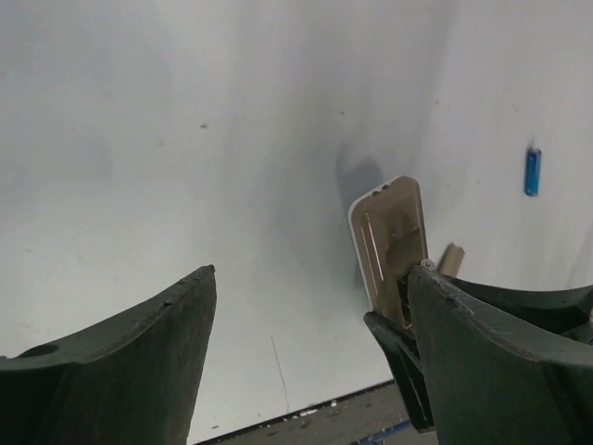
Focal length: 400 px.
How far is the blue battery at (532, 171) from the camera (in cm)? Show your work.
Actual size ≈ 4.3 cm
Endpoints: (531, 196), (534, 149)
Size in pixels = √((534 − 531)² + (196 − 149)²) = 47 px
Distance from the camera = focal length × actual size / size in pixels = 400 × 4.3 / 47 = 36.6 cm
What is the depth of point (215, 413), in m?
0.258
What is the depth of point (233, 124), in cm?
20.0
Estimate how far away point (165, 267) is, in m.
0.206
